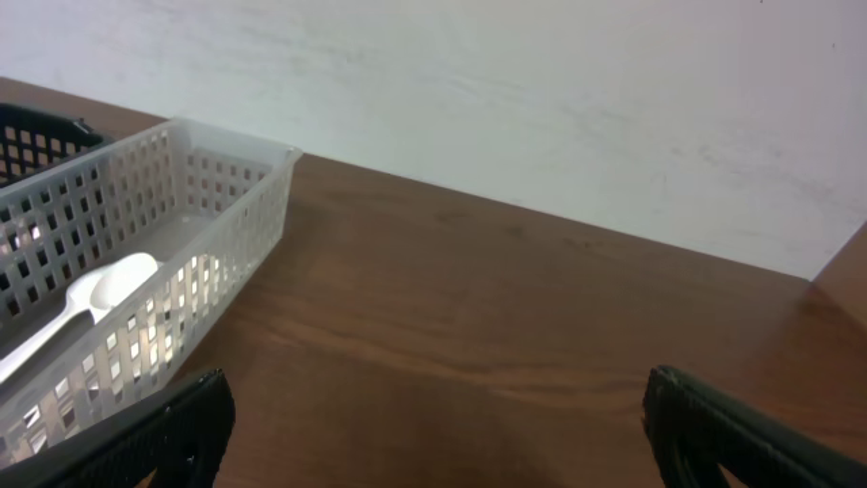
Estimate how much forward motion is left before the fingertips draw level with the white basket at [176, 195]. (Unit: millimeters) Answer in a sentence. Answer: Along the gripper's pointing direction, the white basket at [176, 195] lies ahead of the fingertips by 321 mm.
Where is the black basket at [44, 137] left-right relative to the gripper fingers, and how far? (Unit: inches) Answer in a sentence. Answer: For the fingers to line up with the black basket at [44, 137], the hand should shift 12.0 in left.
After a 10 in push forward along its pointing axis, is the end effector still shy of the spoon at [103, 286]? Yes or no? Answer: no
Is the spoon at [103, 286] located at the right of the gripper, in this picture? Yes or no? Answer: no
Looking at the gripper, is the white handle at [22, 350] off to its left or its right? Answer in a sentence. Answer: Relative to my fingers, the white handle at [22, 350] is on my left.
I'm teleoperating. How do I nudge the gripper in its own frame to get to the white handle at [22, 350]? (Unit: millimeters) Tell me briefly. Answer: It's 241 mm left, 94 mm down and 134 mm forward.
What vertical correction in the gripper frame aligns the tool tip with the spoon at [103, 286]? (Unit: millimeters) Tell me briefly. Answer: Go 85 mm down.
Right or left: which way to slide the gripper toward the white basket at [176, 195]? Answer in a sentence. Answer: With the gripper as reference, the white basket at [176, 195] sits to the left.
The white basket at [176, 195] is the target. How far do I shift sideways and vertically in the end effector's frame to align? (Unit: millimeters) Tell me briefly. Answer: You'd move 241 mm left and 61 mm down.
